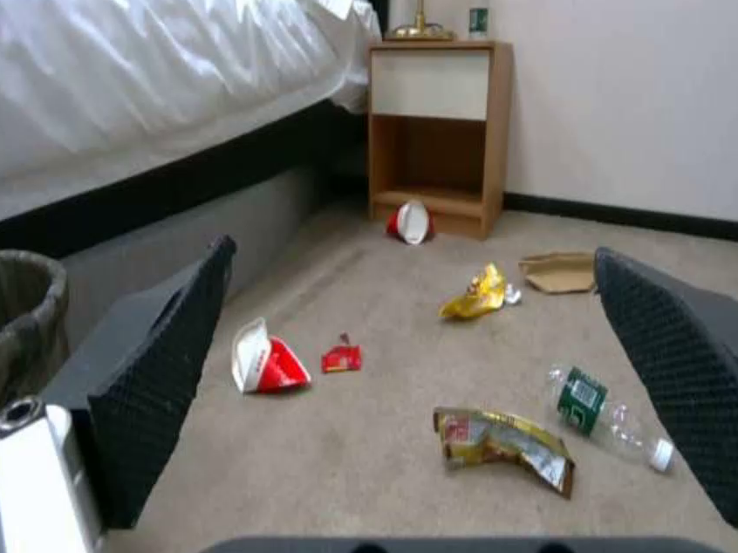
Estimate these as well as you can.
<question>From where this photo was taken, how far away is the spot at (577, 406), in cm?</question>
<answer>58.7 cm.</answer>
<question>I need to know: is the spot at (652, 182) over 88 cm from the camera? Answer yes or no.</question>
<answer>Yes.</answer>
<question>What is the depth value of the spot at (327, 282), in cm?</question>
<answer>103.1 cm.</answer>
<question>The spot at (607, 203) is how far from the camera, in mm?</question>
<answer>1296 mm.</answer>
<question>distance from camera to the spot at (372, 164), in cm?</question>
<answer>129.9 cm.</answer>
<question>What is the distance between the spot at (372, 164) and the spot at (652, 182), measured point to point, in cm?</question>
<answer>83.8 cm.</answer>
